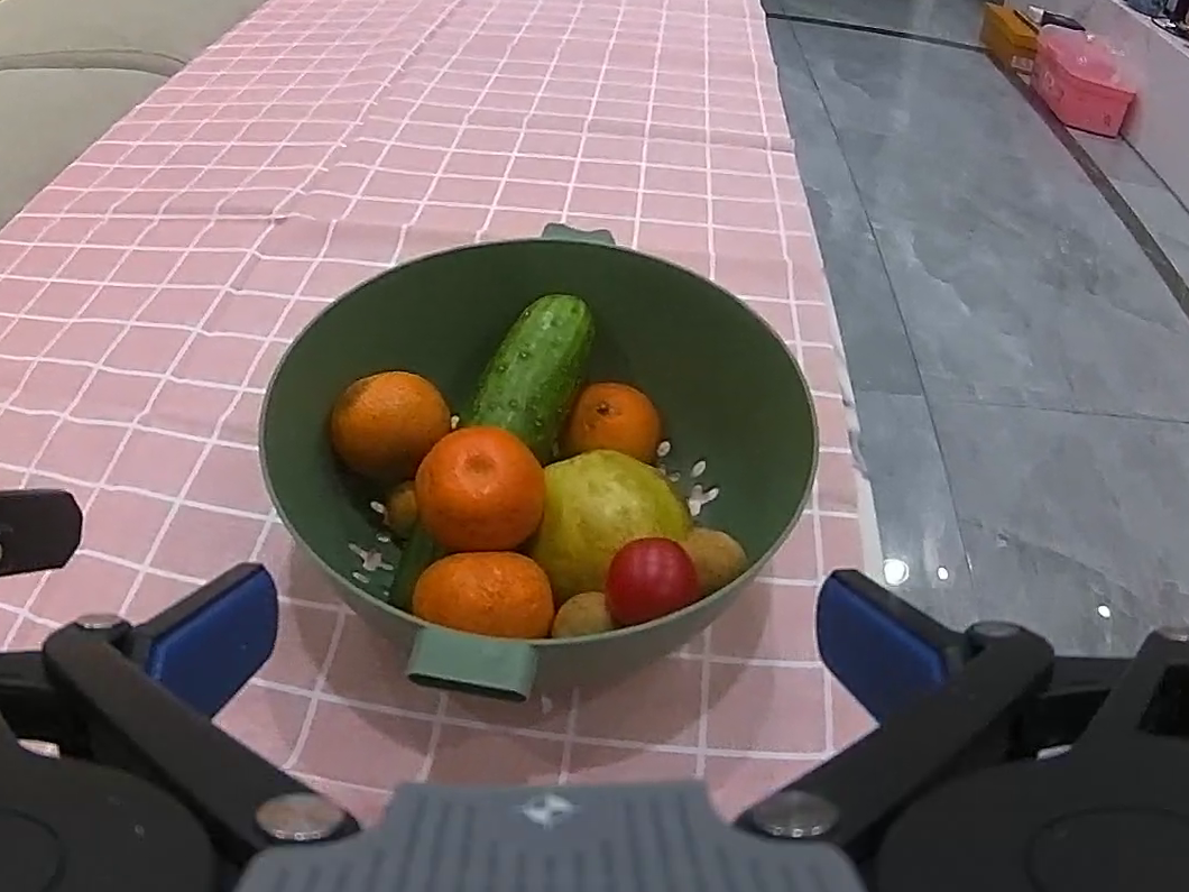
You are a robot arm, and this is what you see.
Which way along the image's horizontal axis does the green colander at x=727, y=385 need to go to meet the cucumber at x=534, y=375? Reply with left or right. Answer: Left
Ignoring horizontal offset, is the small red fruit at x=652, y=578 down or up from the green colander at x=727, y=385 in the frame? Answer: Down
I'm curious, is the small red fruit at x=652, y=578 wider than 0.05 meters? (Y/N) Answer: N
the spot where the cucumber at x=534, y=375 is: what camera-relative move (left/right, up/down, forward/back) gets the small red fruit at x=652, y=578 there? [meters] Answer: 0.036 meters to the left, 0.059 meters up, 0.085 meters forward
